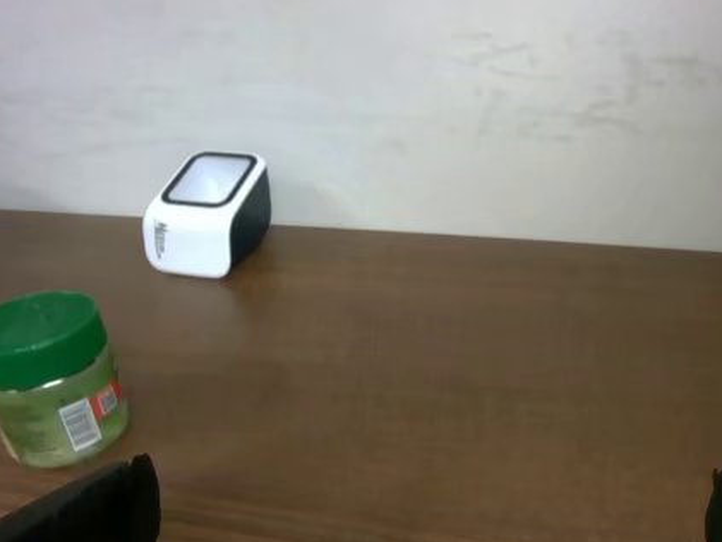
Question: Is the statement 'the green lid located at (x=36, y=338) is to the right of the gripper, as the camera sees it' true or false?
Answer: false

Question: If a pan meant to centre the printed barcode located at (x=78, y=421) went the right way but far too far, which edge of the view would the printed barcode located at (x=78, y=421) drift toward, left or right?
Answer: right

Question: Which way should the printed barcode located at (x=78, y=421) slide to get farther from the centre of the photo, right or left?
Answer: left

